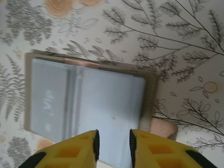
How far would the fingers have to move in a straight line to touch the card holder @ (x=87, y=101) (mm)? About 57mm.
